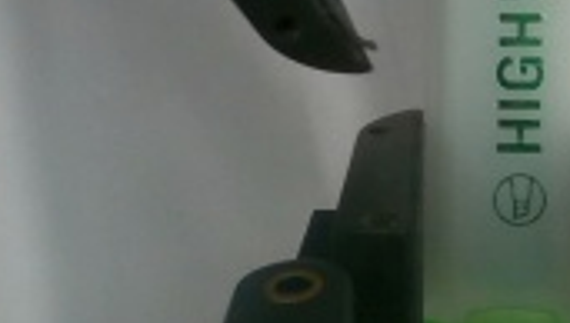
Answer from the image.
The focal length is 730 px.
The green highlighter located at (515, 114) has a depth from the camera of 3.0 inches.
The point at (375, 14) has a depth from the camera of 6.7 inches.
The point at (468, 228) has a depth from the camera of 3.1 inches.
The point at (428, 208) has a depth from the camera of 3.3 inches.
The point at (241, 311) has a depth from the camera of 2.8 inches.
The point at (5, 218) has a depth from the camera of 7.2 inches.
From the lens, the point at (161, 291) is about 6.6 inches away.
The distance between the lens and the point at (108, 278) is 6.8 inches.
